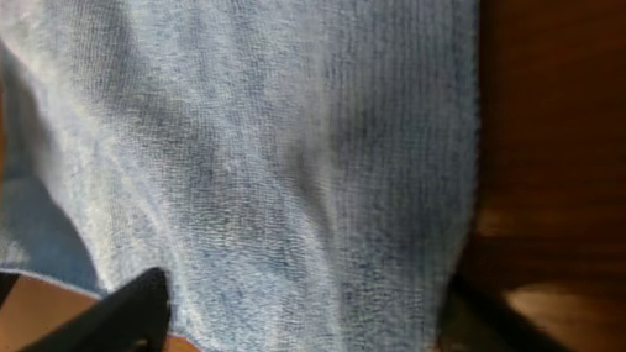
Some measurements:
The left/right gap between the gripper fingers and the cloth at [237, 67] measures 2 cm to the left.
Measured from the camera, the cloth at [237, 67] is 12 cm away.
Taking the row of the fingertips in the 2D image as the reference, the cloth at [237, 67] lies above it.
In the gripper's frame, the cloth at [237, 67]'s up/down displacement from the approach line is 4 cm up.
